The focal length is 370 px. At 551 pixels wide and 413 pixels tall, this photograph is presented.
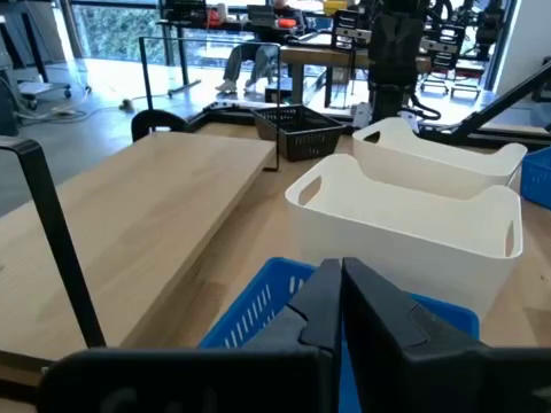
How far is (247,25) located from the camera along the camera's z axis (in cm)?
435.4

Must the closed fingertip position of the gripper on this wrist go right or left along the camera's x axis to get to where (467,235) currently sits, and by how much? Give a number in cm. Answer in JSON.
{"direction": "right", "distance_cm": 19.0}

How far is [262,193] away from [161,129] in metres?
0.30

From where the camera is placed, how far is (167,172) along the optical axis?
1.541 ft

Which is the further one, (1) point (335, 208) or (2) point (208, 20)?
(2) point (208, 20)

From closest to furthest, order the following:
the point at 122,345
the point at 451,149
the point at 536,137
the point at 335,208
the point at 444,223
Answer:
the point at 122,345
the point at 444,223
the point at 335,208
the point at 451,149
the point at 536,137

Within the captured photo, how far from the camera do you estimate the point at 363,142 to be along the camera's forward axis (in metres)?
0.47

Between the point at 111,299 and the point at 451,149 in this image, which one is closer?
the point at 111,299

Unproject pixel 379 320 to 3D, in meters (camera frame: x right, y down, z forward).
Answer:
(0.019, 0.021, 0.067)

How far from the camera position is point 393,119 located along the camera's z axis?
22.12 inches

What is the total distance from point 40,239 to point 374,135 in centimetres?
44.7

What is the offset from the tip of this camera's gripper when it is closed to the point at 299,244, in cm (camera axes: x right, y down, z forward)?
(0.3, 1.5, 22.8)

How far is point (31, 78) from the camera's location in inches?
167.58

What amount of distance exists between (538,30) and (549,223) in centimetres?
310.9

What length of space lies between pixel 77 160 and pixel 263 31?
2.66 metres

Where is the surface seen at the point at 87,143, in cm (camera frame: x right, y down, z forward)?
(-149.9, -50.1, 310.5)

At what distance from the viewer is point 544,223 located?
0.45 meters

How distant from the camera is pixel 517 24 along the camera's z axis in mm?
2707

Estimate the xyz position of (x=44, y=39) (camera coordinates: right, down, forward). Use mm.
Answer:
(-2559, -1856, 4334)

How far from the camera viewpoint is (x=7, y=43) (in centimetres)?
378.6

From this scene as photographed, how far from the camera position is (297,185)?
13.91 inches

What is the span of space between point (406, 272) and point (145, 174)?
327 mm

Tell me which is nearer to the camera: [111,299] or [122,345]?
[122,345]

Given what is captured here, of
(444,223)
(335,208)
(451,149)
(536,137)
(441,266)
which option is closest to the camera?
(441,266)

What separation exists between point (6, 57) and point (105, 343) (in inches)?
157.11

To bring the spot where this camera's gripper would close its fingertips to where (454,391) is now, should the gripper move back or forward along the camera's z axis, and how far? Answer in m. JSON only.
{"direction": "back", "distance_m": 0.068}

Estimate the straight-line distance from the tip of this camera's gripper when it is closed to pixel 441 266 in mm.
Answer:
198
